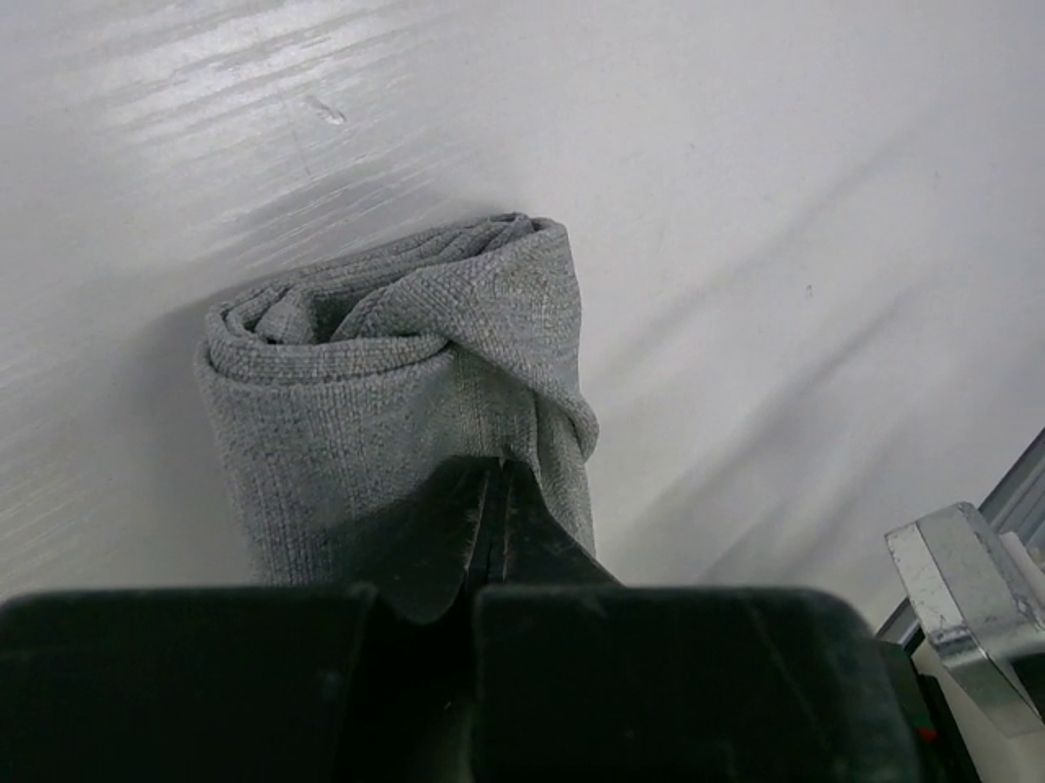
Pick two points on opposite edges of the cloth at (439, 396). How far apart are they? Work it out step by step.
Actual size ≈ 6.9 cm
Endpoints: (213, 426), (577, 378)
Size in pixels = √((577 − 213)² + (426 − 378)²) = 367 px
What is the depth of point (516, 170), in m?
0.144
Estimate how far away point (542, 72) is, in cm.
14.1
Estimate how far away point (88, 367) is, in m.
0.107
